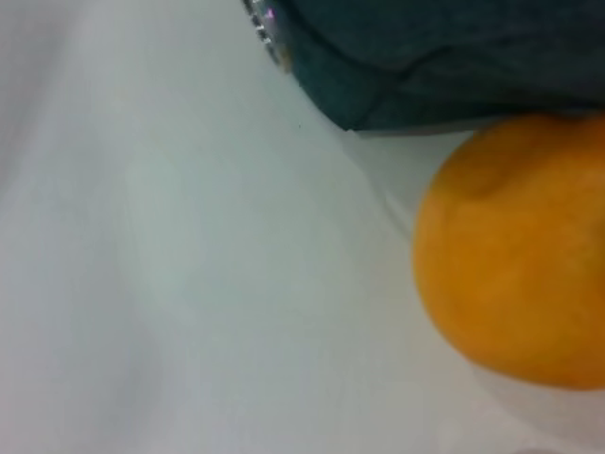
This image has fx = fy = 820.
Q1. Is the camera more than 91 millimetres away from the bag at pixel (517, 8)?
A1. yes

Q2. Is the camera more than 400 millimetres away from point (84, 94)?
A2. no

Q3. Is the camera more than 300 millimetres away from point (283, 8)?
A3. no

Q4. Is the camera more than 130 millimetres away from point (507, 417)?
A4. yes

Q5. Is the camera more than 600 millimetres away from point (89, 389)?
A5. no

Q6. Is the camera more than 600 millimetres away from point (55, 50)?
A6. no

